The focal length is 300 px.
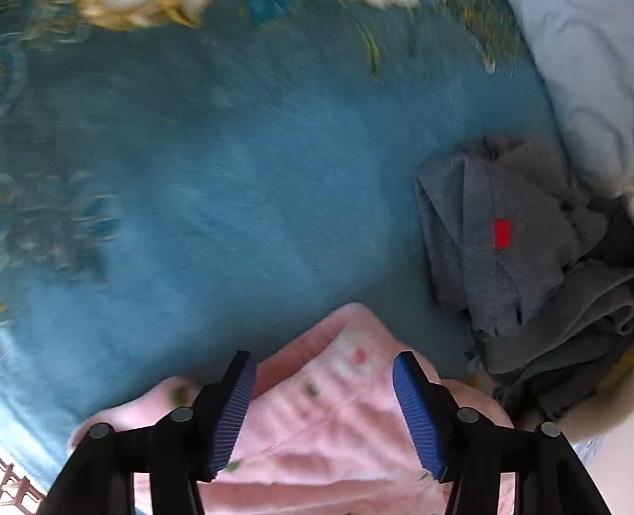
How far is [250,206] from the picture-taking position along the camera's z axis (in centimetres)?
16.4

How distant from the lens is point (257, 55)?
0.15 meters

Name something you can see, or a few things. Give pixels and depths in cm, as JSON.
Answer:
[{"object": "blanket", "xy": [220, 209], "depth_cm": 15.8}]

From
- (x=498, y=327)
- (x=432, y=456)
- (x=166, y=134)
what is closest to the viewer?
(x=432, y=456)

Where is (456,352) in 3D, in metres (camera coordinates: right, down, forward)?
(0.130, 0.087, 0.244)

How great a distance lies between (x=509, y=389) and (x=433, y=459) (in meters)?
0.29

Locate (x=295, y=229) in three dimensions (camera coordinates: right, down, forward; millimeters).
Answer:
(-13, -17, 176)

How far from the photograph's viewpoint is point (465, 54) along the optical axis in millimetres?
210

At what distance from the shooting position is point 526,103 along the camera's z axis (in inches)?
9.46

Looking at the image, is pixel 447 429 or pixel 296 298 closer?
pixel 447 429

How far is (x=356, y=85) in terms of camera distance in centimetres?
18.0

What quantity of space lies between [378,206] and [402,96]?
90 millimetres

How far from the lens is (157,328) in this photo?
15.0 centimetres

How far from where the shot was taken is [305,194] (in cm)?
17.6

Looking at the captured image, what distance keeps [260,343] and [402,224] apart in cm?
12.6

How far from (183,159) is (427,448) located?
0.566 feet

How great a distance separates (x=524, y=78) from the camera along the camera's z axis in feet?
0.78

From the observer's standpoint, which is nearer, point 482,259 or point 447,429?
point 447,429
